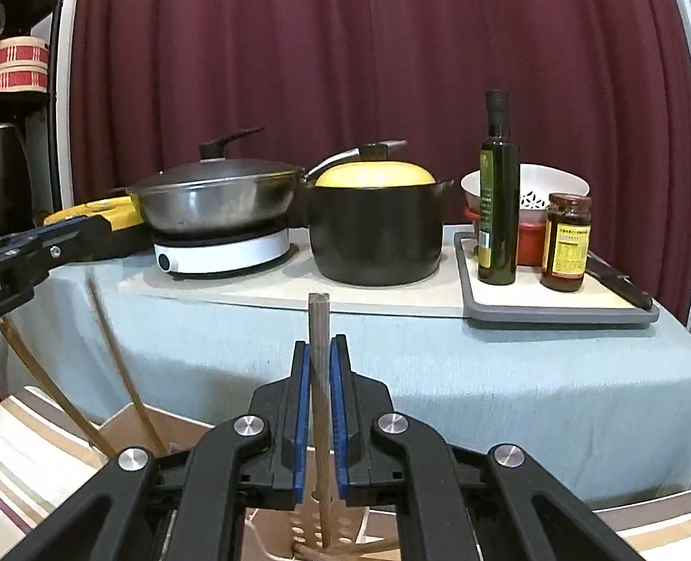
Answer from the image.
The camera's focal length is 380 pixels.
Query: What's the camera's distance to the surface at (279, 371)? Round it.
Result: 44 centimetres
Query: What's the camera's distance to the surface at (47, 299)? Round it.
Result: 56 centimetres
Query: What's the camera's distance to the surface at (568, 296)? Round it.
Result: 45 centimetres
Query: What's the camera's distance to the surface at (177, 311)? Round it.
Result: 53 centimetres
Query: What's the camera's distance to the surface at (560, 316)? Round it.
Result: 41 centimetres
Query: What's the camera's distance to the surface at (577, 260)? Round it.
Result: 44 centimetres
